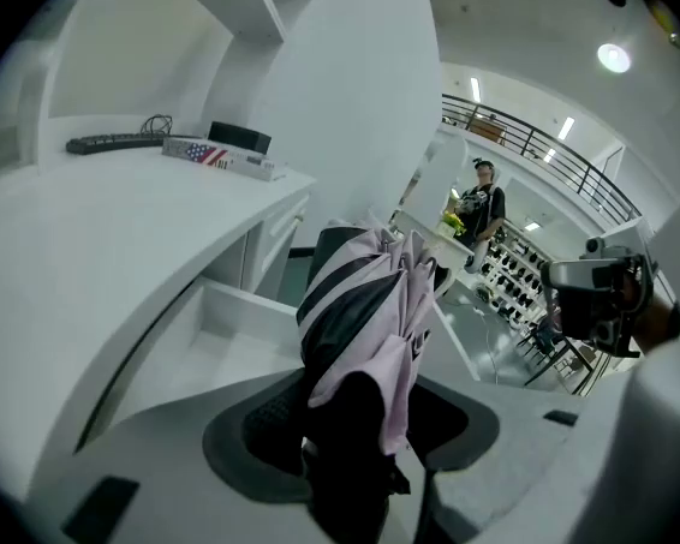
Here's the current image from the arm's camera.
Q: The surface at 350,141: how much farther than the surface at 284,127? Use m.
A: 0.357 m
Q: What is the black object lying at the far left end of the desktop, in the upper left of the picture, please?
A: A computer keyboard
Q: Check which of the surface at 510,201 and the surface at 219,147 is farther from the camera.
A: The surface at 510,201
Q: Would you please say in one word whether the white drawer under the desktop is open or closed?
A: Open
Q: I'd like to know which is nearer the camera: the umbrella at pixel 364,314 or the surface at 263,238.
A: The umbrella at pixel 364,314
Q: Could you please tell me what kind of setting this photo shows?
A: An indoor room with white furniture
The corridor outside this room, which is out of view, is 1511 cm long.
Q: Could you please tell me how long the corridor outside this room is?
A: The corridor outside this room is 1511 cm long.
